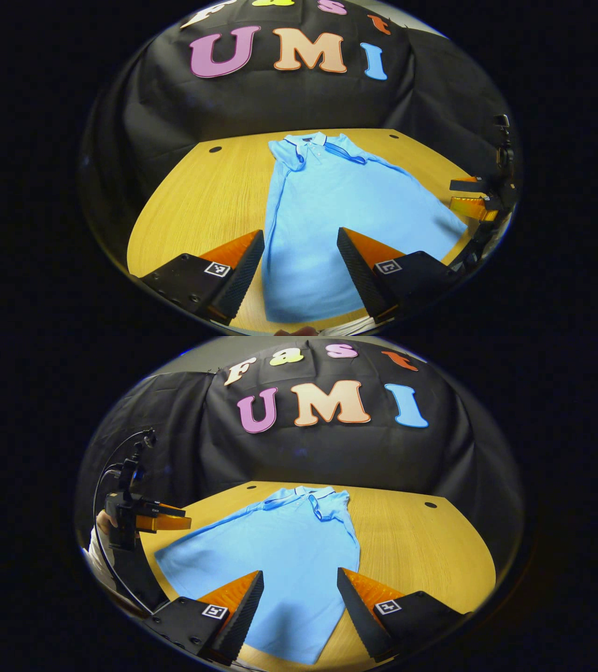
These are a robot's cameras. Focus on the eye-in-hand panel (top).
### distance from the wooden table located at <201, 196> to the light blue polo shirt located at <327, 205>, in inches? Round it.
Approx. 11 inches.

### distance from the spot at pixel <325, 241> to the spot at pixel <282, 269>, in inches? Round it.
Approx. 3 inches.

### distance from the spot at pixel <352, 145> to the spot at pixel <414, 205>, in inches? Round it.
Approx. 12 inches.

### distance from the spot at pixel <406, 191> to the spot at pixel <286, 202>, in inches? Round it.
Approx. 11 inches.

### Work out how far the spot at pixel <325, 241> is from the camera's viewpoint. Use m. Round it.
Approx. 0.20 metres.

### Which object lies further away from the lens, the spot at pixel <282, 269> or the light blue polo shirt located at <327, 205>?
The light blue polo shirt located at <327, 205>.

